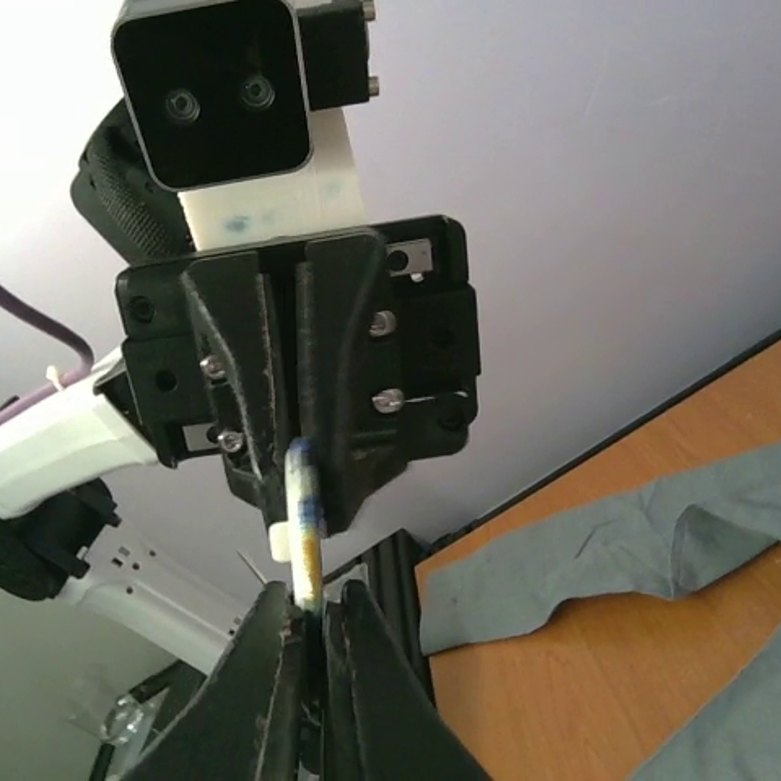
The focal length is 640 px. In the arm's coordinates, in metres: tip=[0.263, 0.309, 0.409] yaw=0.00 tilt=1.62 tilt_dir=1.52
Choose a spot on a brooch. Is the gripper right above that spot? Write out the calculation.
Brooch: at (305, 529)
Spot straight below the gripper: below the image
Gap right in the image ~ 0.008 m
Gap up in the image ~ -0.001 m
Image right, in the arm's axes = (cos(yaw), sin(yaw)) = (cos(0.00), sin(0.00)) = (1.000, 0.000)
Image up, in the arm's axes = (-sin(yaw), cos(yaw)) = (0.000, 1.000)
Move = gap right * image right + gap up * image up = 0.008 * (1.000, 0.000) + (-0.001) * (0.000, 1.000) = (0.008, -0.001) m
Target = tip + move = (0.263, 0.309) + (0.008, -0.001) = (0.271, 0.308) m
Distance to move = sqrt(0.008**2 + (-0.001)**2) = 0.008 m
Lined up (within 0.02 m)? 0.008 < 0.02, so yes
